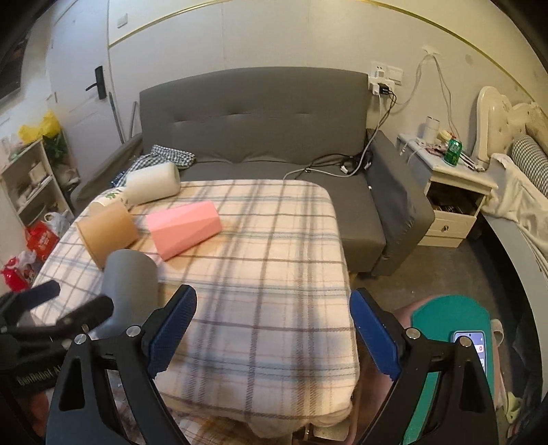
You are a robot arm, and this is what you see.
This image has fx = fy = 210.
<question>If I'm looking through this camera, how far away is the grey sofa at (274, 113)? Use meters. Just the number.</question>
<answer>0.802</answer>
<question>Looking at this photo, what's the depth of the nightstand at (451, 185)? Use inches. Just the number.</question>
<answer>24.8</answer>
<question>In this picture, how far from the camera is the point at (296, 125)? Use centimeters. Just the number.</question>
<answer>81.9</answer>
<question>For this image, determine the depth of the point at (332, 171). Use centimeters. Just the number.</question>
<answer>84.1</answer>
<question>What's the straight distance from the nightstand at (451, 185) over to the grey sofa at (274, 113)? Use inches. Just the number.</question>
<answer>32.2</answer>
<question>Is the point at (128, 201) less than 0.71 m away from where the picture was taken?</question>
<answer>Yes</answer>
